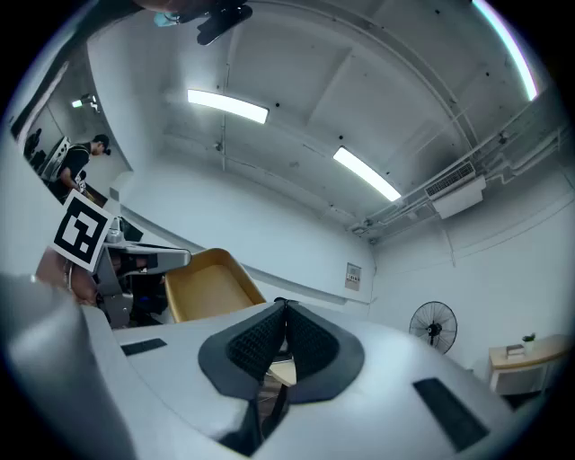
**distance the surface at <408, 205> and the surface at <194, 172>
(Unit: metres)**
The distance is about 4.31m.

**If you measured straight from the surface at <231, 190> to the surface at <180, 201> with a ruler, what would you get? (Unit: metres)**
I get 0.98m.

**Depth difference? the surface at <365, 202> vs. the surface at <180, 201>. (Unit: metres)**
0.63m farther.

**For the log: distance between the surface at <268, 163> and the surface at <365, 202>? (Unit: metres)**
approx 2.19m

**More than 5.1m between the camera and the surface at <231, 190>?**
no

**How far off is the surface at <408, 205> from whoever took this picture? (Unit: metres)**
2.11m from the camera.

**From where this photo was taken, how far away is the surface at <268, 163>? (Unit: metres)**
It's about 2.45m away.

